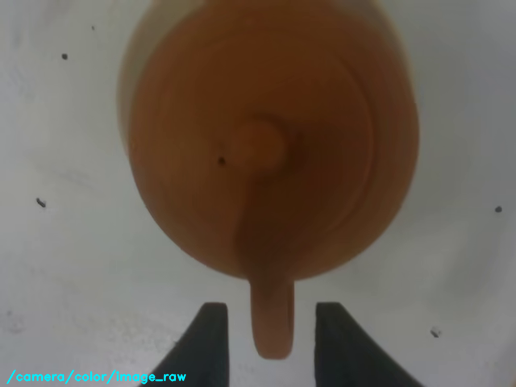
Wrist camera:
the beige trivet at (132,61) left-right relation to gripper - Left
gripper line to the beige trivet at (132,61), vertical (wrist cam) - Up: 5 cm
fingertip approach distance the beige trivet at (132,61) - 8 cm
